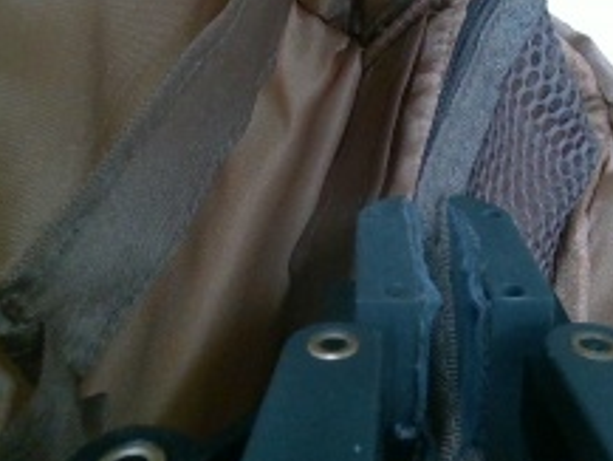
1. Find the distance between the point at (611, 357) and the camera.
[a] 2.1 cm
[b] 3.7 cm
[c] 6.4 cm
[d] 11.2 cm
[c]
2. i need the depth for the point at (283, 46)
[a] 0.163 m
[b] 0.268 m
[a]
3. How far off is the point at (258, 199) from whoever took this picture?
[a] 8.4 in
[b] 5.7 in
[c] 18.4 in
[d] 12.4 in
[b]
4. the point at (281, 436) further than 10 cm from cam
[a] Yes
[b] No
[b]
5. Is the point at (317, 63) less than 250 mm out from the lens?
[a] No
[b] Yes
[b]
